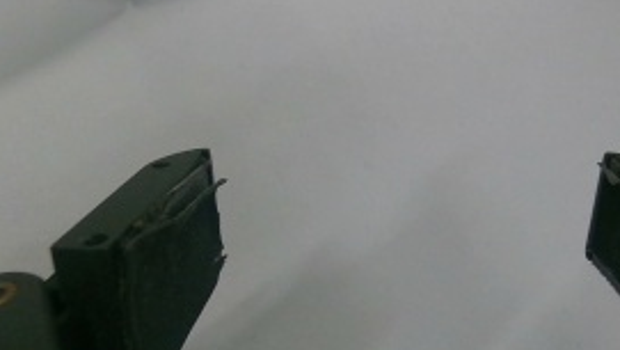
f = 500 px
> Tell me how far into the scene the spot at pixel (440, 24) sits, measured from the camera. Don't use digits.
Nineteen centimetres.
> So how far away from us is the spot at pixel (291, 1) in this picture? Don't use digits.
Nineteen centimetres.
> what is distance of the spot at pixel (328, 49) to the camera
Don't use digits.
Eighteen centimetres.
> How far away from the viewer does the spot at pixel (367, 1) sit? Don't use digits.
Twenty centimetres.
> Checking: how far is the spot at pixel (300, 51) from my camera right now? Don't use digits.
Eighteen centimetres.
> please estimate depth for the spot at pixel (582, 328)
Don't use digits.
Thirteen centimetres.
